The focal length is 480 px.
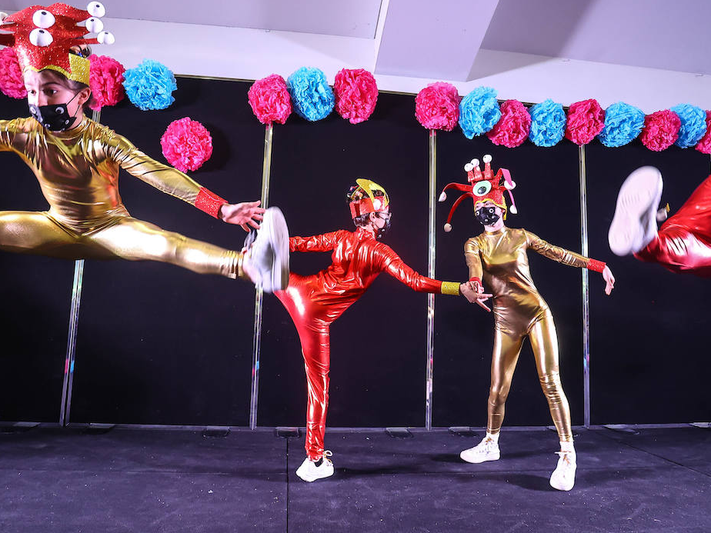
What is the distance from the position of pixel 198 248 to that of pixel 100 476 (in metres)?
1.67

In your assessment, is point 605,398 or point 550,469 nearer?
point 550,469

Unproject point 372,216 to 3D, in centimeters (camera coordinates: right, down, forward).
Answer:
(10, -32, 309)

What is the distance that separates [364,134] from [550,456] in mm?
3003

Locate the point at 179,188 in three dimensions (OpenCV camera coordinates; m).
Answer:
(-0.78, -0.35, 2.13)

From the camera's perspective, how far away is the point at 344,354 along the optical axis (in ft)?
13.8

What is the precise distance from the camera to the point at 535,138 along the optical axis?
4453 millimetres

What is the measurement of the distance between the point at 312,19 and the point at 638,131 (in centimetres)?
315

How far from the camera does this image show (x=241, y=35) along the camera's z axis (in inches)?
178

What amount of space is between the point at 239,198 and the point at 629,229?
2991 millimetres

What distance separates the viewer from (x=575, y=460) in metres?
3.24

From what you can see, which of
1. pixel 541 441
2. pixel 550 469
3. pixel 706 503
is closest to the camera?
pixel 706 503

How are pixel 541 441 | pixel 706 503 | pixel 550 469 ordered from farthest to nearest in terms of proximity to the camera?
pixel 541 441 > pixel 550 469 > pixel 706 503

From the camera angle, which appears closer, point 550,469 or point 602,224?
point 550,469

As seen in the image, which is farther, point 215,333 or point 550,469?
point 215,333

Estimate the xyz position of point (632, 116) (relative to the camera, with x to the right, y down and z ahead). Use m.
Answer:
(2.46, -1.34, 4.33)

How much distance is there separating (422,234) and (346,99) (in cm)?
135

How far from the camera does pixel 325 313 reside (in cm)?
296

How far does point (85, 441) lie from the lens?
3513mm

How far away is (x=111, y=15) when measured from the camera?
14.5 feet

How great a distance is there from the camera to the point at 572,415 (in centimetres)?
459

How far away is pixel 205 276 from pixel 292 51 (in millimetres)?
2283

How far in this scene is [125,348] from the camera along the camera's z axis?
13.1 feet
